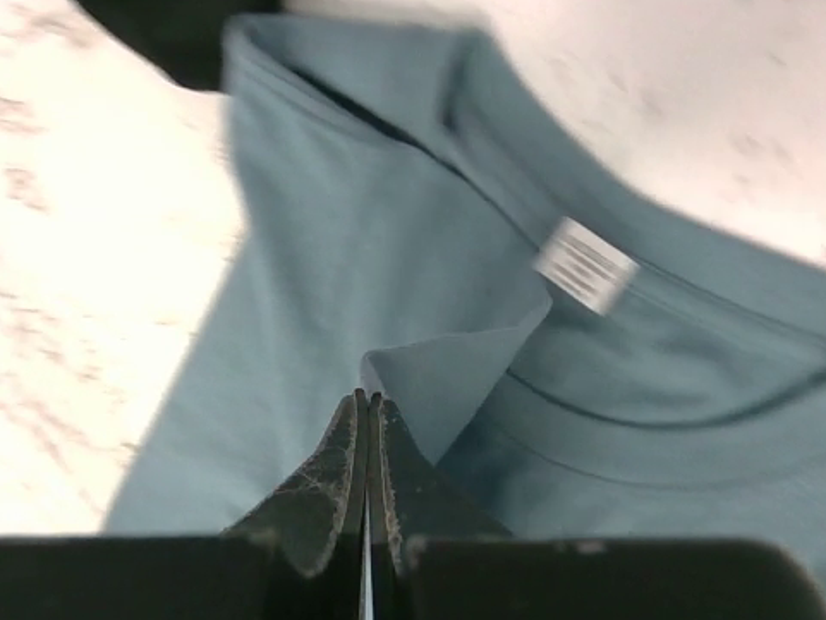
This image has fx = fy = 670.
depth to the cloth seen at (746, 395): 21.3 cm
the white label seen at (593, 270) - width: 2.7 cm
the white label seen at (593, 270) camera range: 21.6 cm
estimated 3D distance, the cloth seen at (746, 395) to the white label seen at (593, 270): 6.3 cm
